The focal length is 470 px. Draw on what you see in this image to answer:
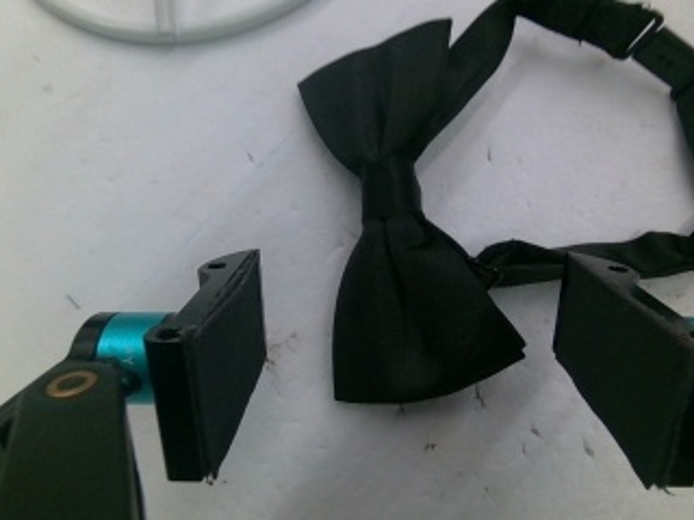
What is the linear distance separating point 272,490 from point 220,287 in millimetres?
68

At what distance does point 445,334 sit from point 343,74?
77 millimetres

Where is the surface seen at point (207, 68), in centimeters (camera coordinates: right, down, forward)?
(-4.4, -6.1, 15.0)

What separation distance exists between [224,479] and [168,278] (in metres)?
0.057

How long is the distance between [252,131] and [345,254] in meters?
0.048

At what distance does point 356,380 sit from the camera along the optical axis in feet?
0.389

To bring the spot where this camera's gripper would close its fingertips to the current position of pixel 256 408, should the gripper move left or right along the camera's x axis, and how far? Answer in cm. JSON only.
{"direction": "left", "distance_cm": 3.8}

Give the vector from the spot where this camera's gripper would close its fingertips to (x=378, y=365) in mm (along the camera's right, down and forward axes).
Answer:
(-6, 19, 4)

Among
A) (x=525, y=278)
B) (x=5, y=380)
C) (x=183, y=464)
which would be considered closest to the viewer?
(x=183, y=464)

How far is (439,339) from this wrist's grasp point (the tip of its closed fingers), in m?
0.015

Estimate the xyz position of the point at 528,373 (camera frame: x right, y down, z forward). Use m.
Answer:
(0.049, 0.031, 0.124)

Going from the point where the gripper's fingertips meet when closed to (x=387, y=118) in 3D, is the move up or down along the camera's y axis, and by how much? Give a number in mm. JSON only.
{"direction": "up", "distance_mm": 45}

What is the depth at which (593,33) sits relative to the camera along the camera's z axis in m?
0.130

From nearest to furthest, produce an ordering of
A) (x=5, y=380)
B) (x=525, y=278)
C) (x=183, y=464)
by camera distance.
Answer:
(x=183, y=464) → (x=525, y=278) → (x=5, y=380)

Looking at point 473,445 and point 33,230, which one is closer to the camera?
point 473,445

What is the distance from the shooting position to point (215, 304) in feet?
0.254

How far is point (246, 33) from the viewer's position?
0.497 feet

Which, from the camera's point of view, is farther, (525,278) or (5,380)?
(5,380)

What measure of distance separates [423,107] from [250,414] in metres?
0.095

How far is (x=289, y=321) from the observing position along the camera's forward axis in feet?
0.433

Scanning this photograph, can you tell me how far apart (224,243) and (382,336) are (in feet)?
0.179

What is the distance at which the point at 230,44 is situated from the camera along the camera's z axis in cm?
15.1

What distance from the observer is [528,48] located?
0.143 m

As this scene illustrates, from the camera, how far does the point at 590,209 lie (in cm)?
13.2

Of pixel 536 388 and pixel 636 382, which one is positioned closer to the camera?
pixel 636 382

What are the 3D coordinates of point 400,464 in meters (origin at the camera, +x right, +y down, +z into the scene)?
(0.014, 0.054, 0.122)

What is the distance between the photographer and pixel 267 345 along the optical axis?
5.16 inches
